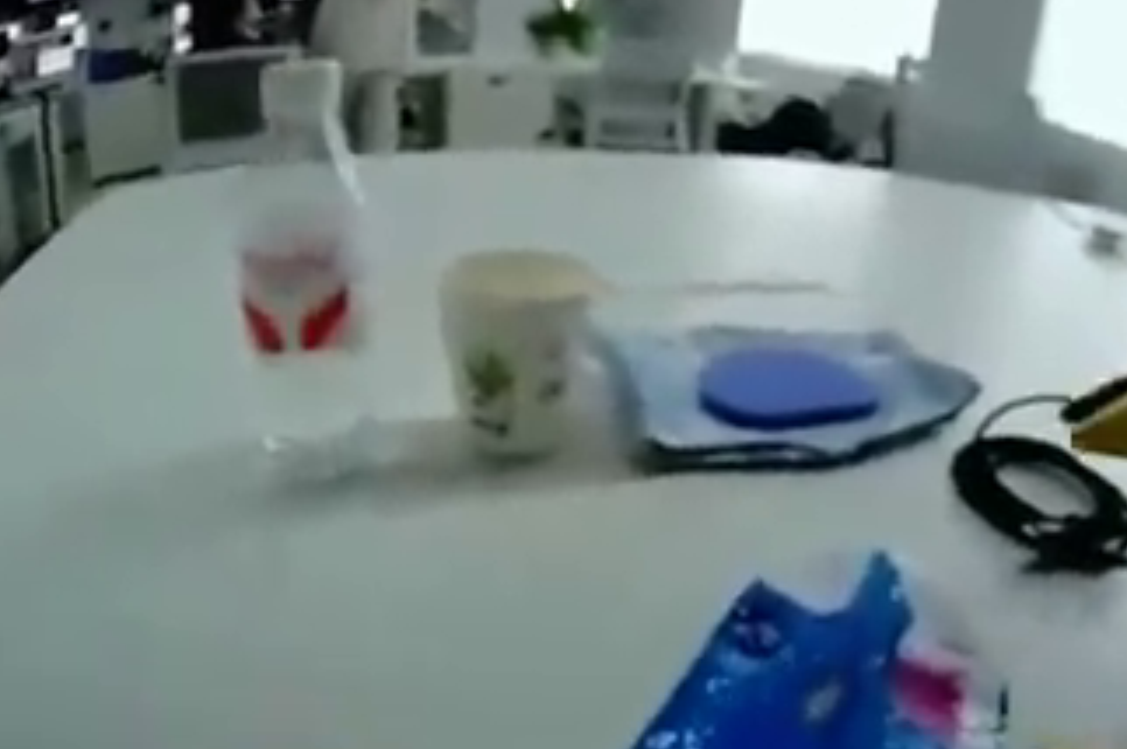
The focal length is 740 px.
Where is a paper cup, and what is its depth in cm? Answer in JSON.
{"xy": [512, 309], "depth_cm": 29.2}
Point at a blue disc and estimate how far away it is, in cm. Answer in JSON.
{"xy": [754, 383], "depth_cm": 40.8}
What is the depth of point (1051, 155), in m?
2.398
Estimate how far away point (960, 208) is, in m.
1.076
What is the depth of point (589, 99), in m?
3.005
